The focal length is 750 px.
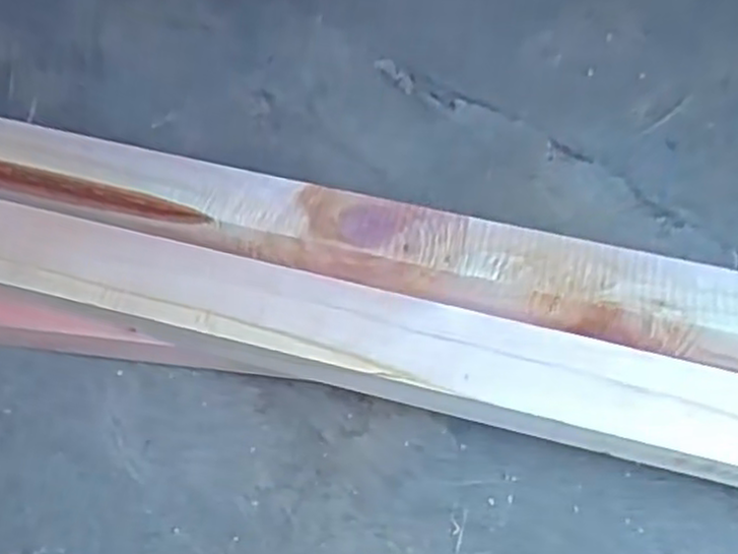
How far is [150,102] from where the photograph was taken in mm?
601

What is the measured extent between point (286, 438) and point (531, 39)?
0.40 m

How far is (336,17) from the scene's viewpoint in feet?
2.16

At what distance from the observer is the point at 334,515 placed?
440 millimetres

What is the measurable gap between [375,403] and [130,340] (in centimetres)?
15.9

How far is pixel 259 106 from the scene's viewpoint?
0.60 metres

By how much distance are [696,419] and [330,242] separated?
235mm

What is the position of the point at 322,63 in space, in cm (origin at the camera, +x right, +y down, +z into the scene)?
(-4.1, -16.2, 63.2)

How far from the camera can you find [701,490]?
0.47 m

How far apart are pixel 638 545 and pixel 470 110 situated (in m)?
0.35

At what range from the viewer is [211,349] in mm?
446

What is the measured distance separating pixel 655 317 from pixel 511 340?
0.09 metres

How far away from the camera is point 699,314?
0.47m

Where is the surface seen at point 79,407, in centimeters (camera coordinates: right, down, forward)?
(-18.6, 8.5, 46.0)

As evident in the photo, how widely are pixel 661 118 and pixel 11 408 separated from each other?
1.732 feet

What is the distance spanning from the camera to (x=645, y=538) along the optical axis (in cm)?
44.8

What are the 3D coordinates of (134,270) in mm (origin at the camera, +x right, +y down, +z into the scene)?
(-143, -1, 450)

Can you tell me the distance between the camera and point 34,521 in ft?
1.37
